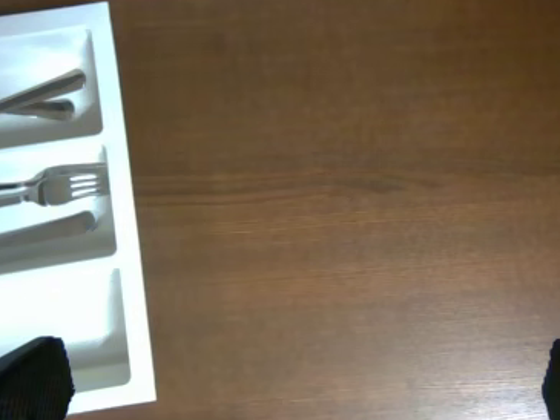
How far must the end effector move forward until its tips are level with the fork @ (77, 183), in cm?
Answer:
Close to 33.2 centimetres.
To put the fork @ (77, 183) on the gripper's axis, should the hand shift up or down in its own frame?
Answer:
Move the gripper down.
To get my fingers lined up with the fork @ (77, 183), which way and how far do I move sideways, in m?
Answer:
It comes to 0.205 metres to the left.
